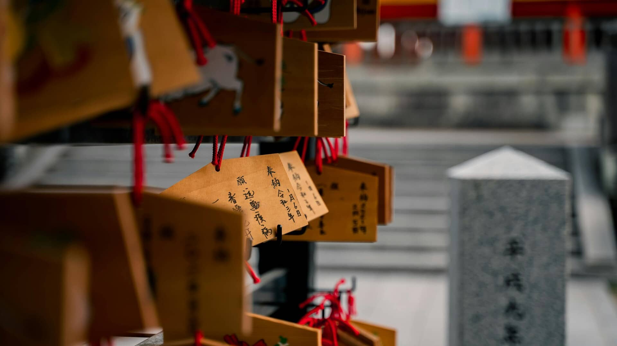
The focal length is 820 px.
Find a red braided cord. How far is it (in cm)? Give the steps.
Position in the image: (163, 131)
Opposite edges: (152, 104), (173, 161)
Size in pixels = sqrt((173 - 152)^2 + (161 - 104)^2) = 61 px
Actual size: about 4.4 cm
Distance from the camera = focal length * actual size / size in pixels = 820 * 4.4 / 61 = 59.1 cm
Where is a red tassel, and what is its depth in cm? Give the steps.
Position in the image: (138, 156)
Opposite edges: (138, 111), (138, 204)
Size in pixels = 204 - 111 = 93 px
Actual size: about 6.6 cm
Distance from the camera = focal length * actual size / size in pixels = 820 * 6.6 / 93 = 58.2 cm
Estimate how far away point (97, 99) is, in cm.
55.1
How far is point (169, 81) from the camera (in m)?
0.577
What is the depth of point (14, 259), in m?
0.552
